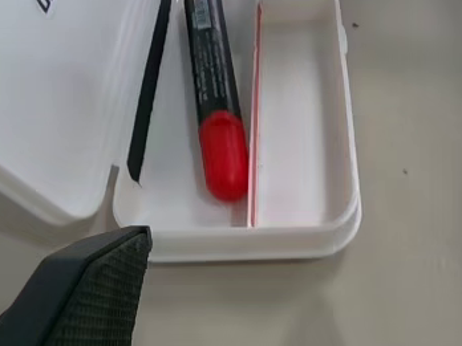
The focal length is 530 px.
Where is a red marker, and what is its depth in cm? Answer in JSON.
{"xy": [225, 157], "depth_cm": 19.7}
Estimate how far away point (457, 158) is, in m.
0.208
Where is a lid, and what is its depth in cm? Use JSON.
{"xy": [12, 1], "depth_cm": 17.1}
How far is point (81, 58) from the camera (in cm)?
19.8
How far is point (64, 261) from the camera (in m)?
0.077
